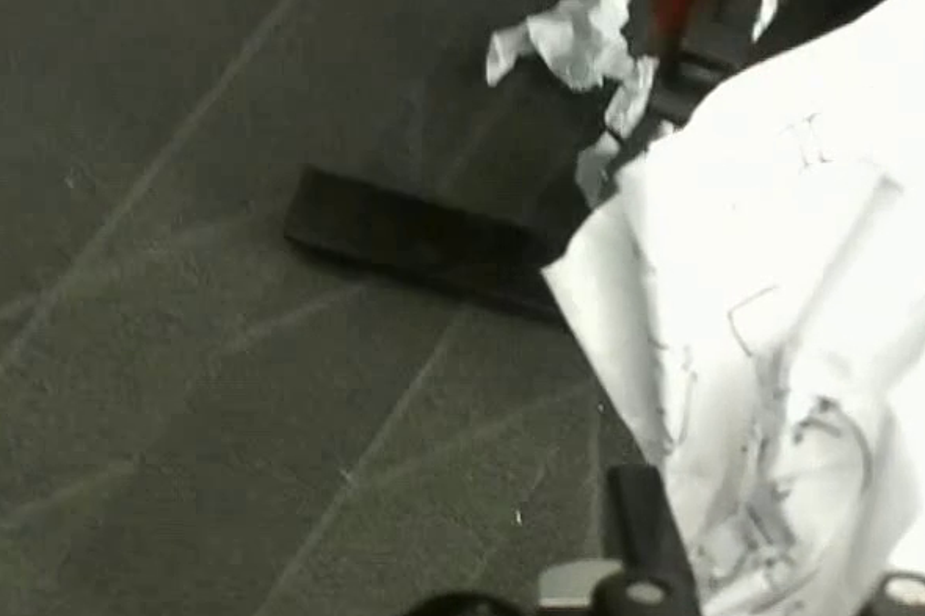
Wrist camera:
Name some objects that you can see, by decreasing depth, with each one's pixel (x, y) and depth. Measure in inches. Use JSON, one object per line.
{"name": "torn paper scrap", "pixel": [627, 105], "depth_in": 44.2}
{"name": "torn paper scrap", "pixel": [593, 163], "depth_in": 44.0}

